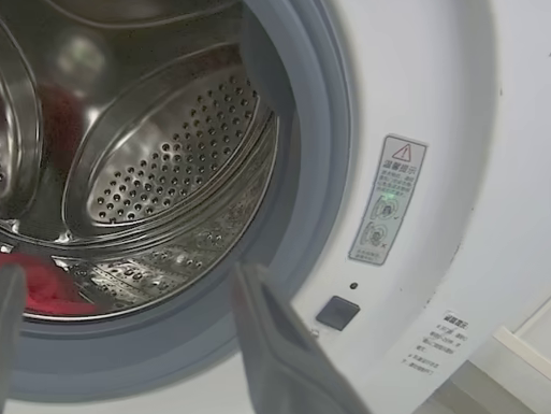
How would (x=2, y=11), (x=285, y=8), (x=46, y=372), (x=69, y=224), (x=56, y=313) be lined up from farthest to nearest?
(x=69, y=224) > (x=2, y=11) > (x=56, y=313) > (x=46, y=372) > (x=285, y=8)

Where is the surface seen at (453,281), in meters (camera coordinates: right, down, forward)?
(0.108, 0.047, 0.365)

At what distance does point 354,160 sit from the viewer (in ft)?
1.095

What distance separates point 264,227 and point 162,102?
36.4cm

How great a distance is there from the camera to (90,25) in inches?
23.66

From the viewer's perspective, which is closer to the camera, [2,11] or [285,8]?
[285,8]

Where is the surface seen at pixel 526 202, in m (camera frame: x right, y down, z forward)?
(0.142, -0.001, 0.352)

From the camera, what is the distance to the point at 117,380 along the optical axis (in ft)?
1.172

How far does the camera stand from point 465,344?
15.58 inches

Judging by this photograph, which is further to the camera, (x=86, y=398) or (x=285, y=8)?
(x=86, y=398)

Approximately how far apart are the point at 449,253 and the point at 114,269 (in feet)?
1.519

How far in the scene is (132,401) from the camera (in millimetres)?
374

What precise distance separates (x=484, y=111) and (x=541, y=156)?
46mm

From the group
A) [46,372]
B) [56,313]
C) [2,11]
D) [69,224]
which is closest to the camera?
[46,372]

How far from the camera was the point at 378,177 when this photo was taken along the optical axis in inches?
13.41

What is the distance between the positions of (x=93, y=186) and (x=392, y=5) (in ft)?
1.651

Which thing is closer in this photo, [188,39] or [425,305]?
[425,305]

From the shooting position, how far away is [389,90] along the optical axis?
1.041ft

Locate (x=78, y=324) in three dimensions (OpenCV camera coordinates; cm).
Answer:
(-16.2, 9.8, 41.3)

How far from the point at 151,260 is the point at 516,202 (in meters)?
0.466

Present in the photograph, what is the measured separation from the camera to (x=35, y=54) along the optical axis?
59.4 centimetres

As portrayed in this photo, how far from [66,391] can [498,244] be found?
30.0cm

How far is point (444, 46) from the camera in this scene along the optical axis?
310mm
